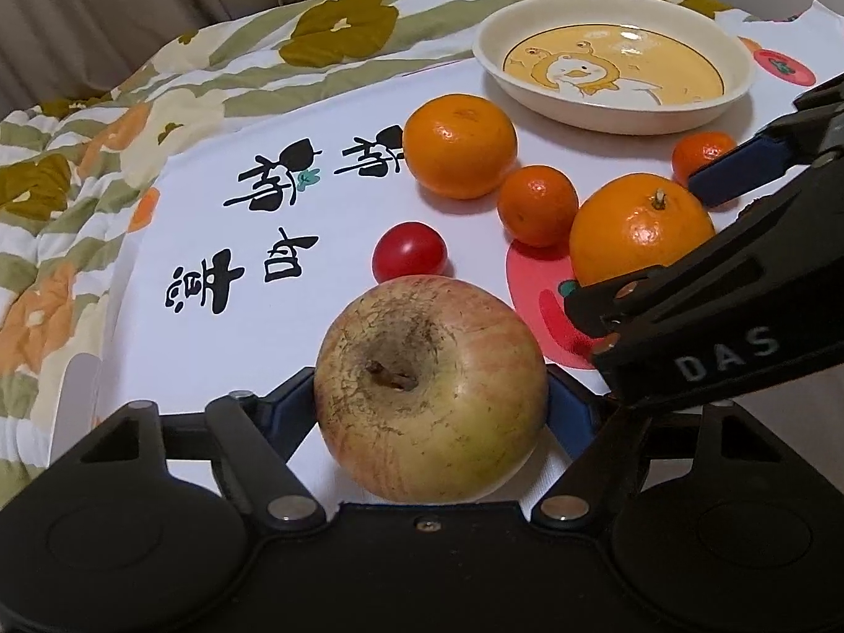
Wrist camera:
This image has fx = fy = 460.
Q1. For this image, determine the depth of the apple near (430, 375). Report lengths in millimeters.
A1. About 116 millimeters from the camera.

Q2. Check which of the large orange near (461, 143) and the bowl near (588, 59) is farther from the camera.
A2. It's the bowl.

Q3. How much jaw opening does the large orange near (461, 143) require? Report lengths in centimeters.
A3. About 5.7 centimeters.

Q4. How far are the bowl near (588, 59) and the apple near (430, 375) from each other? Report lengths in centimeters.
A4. The distance is about 28.9 centimeters.

